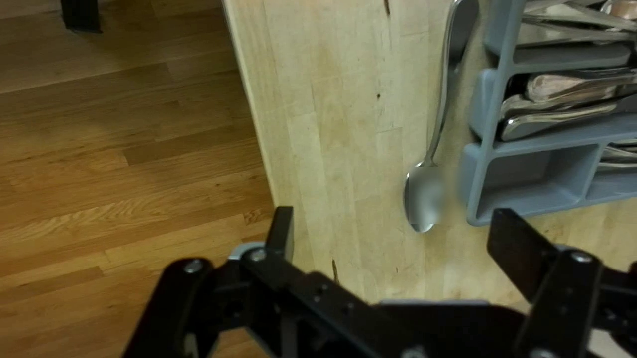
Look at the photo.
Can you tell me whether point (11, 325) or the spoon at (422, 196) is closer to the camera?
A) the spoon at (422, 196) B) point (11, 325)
A)
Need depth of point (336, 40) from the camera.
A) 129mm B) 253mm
B)
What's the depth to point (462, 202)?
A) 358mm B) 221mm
A)
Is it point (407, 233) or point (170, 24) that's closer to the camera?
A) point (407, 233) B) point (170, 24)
A)
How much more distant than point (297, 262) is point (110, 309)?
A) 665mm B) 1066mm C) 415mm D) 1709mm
B)
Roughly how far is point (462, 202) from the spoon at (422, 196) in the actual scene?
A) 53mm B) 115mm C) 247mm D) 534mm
A)
